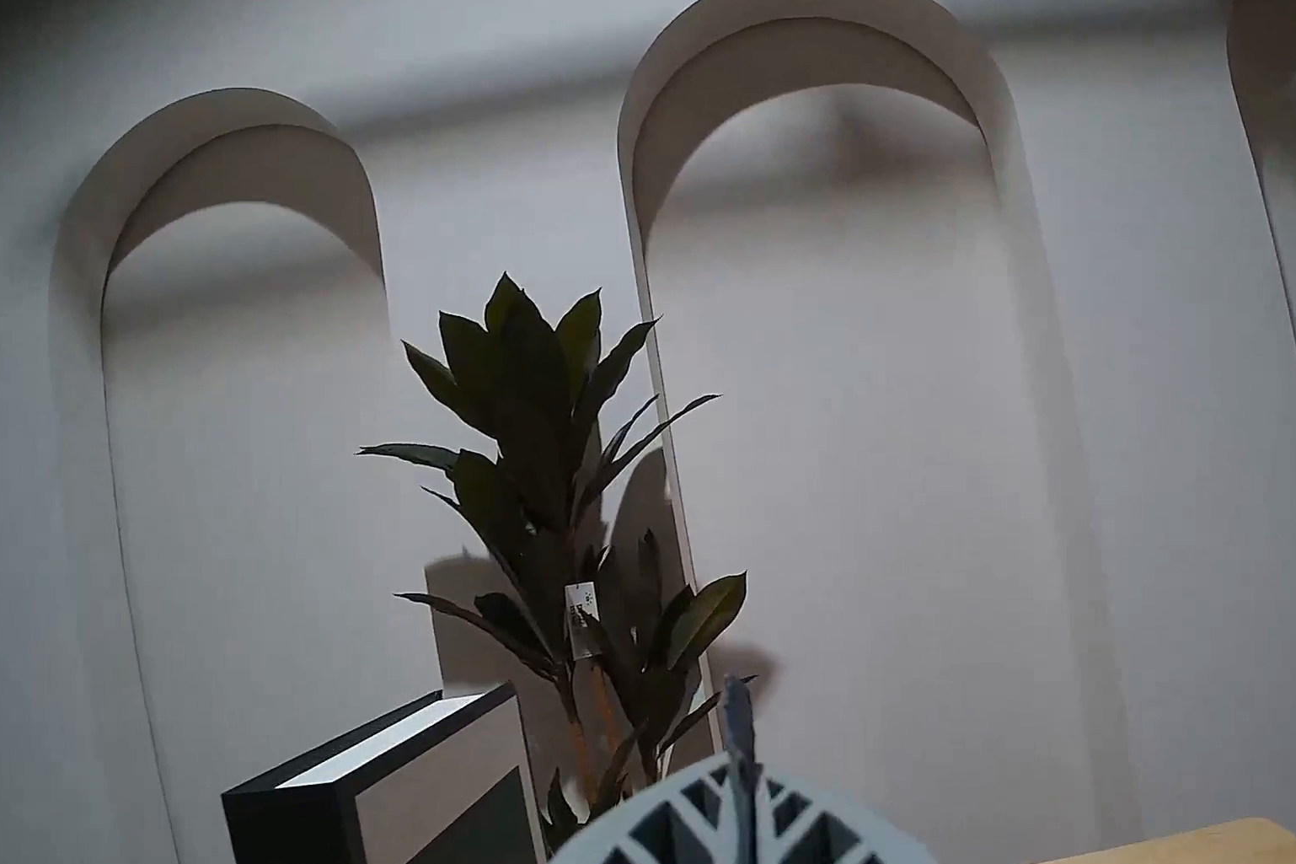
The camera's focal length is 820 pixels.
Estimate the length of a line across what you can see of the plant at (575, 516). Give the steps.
Real size ≈ 67.8 cm
Opposite edges: (438, 360), (700, 659)
Size in the image = √((700 - 438)² + (659 - 360)²) = 398 px
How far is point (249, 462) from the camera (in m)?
1.72
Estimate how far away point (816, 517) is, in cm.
174.6
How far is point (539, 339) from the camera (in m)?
1.24
